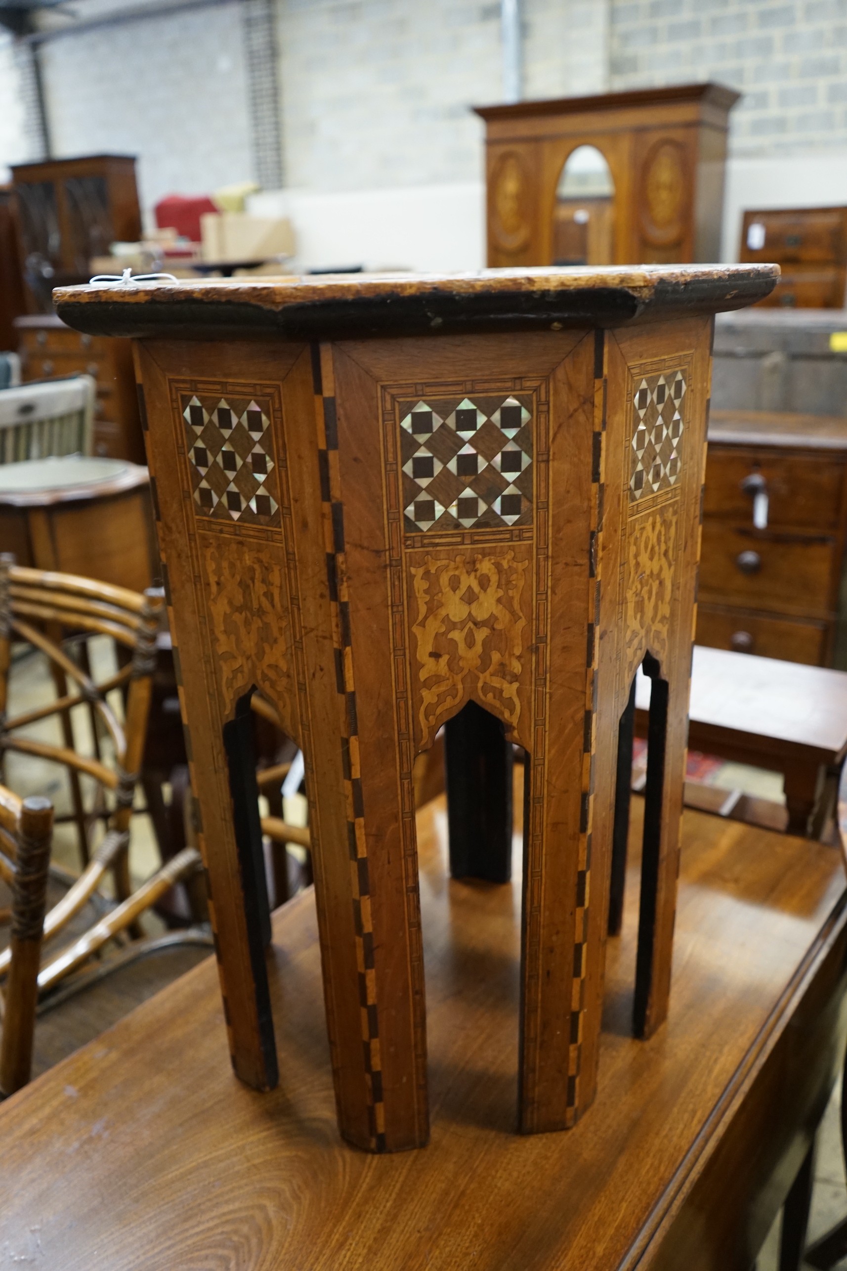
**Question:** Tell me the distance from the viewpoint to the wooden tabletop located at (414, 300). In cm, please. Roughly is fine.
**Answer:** Roughly 83 cm.

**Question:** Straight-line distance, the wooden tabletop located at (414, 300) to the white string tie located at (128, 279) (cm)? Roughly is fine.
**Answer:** Roughly 24 cm.

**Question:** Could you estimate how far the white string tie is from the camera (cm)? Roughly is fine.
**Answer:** Roughly 96 cm.

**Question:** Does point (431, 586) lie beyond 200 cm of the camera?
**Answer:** No.

